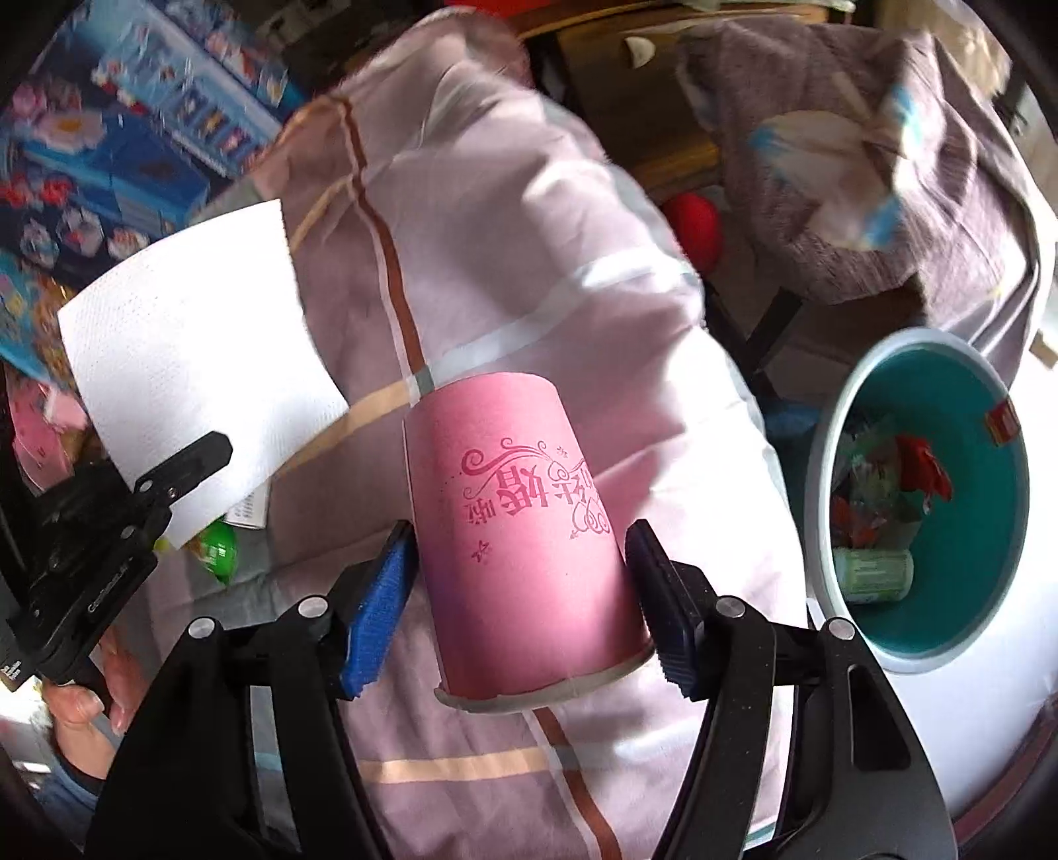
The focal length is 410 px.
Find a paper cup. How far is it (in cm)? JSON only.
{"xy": [534, 604], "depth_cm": 8.2}
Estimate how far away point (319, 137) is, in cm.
31.8
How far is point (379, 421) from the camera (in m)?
0.213
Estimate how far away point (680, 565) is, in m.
0.087
